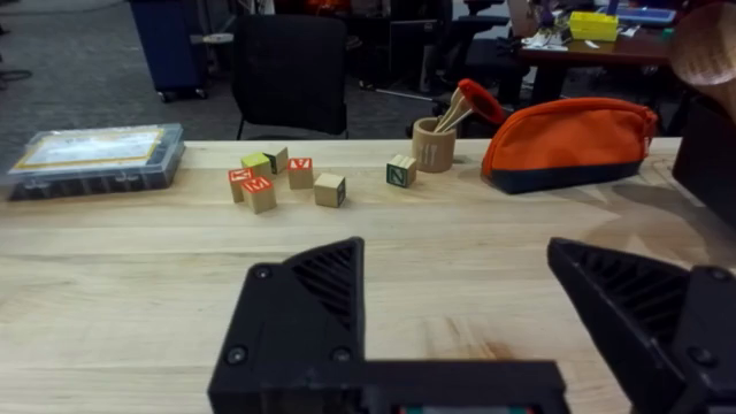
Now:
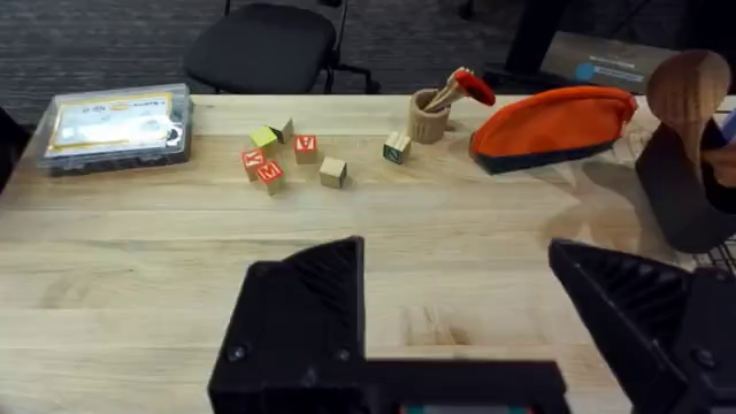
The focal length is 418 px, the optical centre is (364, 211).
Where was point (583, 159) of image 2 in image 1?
[610, 182]
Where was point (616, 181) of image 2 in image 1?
[655, 198]
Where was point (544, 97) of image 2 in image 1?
[556, 105]
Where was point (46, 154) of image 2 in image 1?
[11, 171]
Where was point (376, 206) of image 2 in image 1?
[380, 222]
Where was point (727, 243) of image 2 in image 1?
out of view
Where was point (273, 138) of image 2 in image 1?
[265, 160]
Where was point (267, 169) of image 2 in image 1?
[255, 182]
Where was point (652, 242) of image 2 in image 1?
[722, 250]
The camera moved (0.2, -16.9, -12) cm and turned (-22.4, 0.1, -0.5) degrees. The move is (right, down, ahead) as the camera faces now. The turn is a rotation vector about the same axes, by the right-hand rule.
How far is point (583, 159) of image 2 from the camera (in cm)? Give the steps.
In image 1: (610, 182)
Lens distortion: small
Corrected for the turn = (610, 182) rotated by (22.4, -0.1, 0.5) degrees = (638, 6)
Shift in y = 6 − 159 = -153 px
Pixels from centre = 6 − 211 = -205 px
Depth = (focal length × move down − pixels from centre × move ahead) ÷ shift = (418 × (-16.9) − (-205) × (-12)) ÷ (-153) = (-7064.2 − 2460) ÷ (-153) = -9524.2 ÷ (-153) = 62.2 cm
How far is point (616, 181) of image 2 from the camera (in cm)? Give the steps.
In image 1: (655, 198)
Lens distortion: small
Corrected for the turn = (655, 198) rotated by (22.4, -0.1, 0.5) degrees = (682, 26)
Shift in y = 26 − 181 = -155 px
Pixels from centre = 26 − 211 = -185 px
Depth = (focal length × move down − pixels from centre × move ahead) ÷ shift = (418 × (-16.9) − (-185) × (-12)) ÷ (-155) = (-7064.2 − 2220) ÷ (-155) = -9284.2 ÷ (-155) = 59.9 cm
